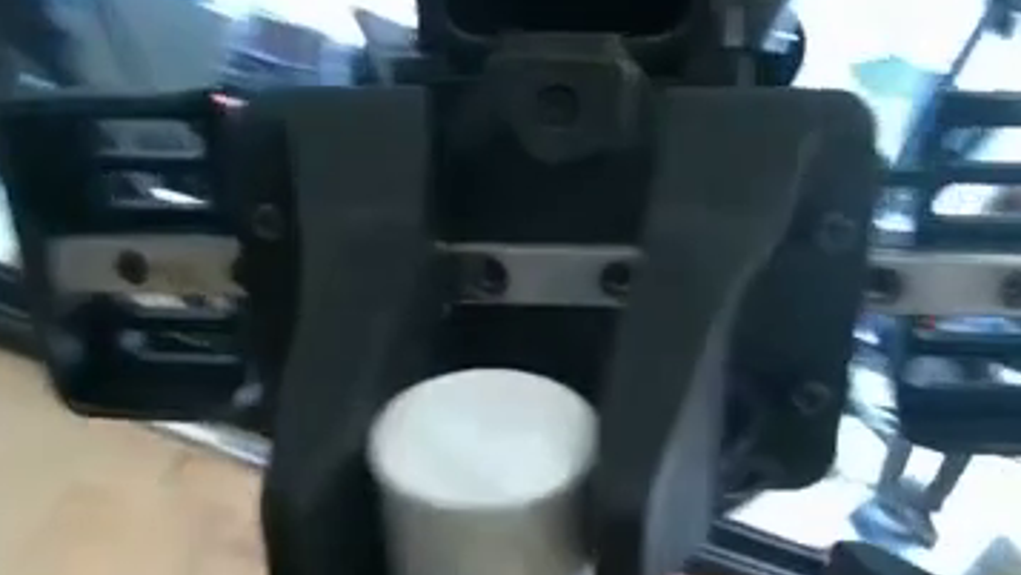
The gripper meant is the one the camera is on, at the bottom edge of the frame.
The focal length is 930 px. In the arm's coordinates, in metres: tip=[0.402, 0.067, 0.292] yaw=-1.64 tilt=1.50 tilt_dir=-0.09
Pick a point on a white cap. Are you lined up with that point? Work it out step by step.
White cap: at (484, 487)
Spot straight below the gripper: (631, 572)
Gap right in the picture: about -0.023 m
Gap up in the picture: about -0.021 m, after correcting for the viewing angle (in raw pixels, the point is above the landing spot)
Picture right, in the arm's axes = (cos(yaw), sin(yaw)) = (cos(-1.64), sin(-1.64)) = (-0.069, -0.998)
Picture up, in the arm's axes = (-sin(yaw), cos(yaw)) = (0.998, -0.069)
Move = gap right * picture right + gap up * picture up = -0.023 * (-0.069, -0.998) + (-0.021) * (0.998, -0.069) = (-0.019, 0.024) m
Target = tip + move = (0.402, 0.067) + (-0.019, 0.024) = (0.383, 0.091) m
Length of the move = sqrt((-0.019)^2 + 0.024^2) = 0.031 m
Lined up (within 0.02 m)? 0.031 >= 0.02, so no
